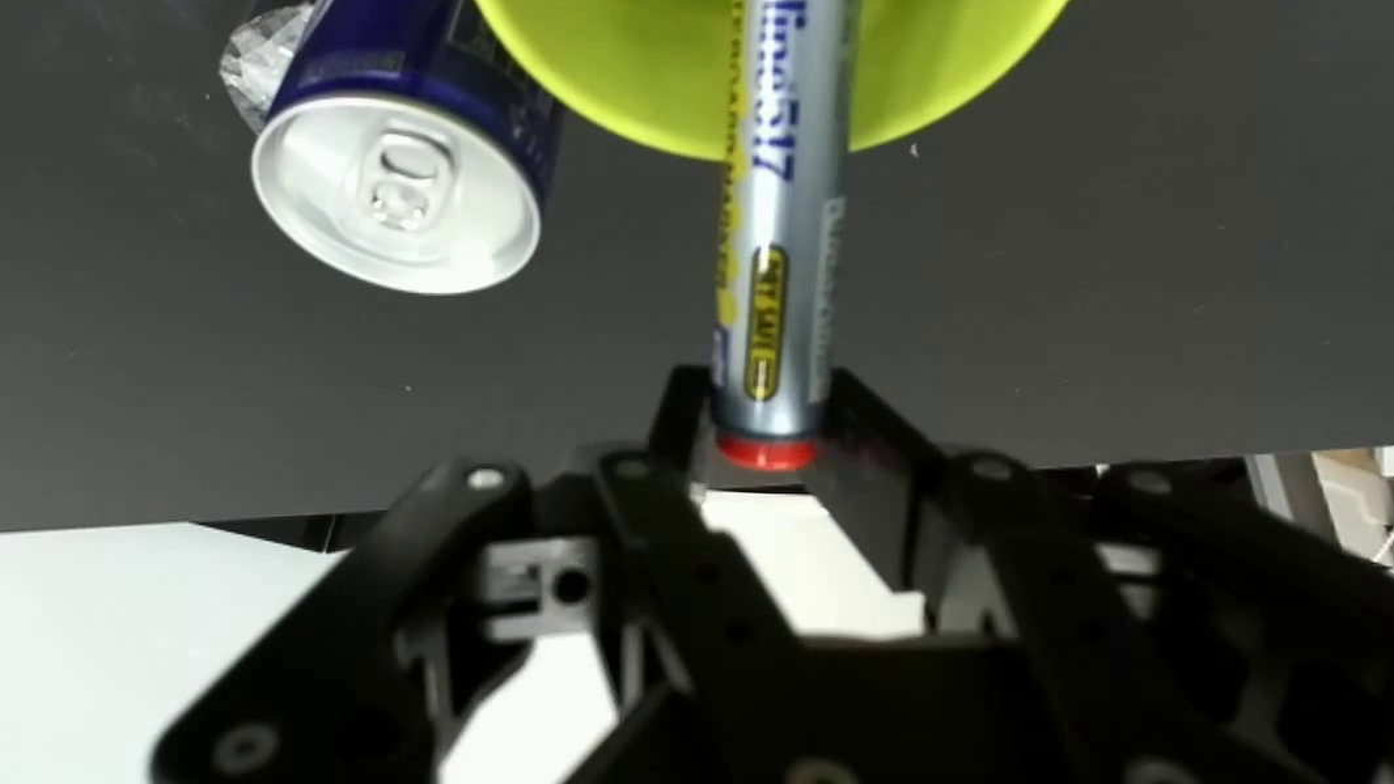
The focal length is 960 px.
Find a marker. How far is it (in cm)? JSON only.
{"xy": [788, 182], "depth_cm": 13.5}
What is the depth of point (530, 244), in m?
0.18
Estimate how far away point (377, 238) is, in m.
0.19
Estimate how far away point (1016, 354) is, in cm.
36.9
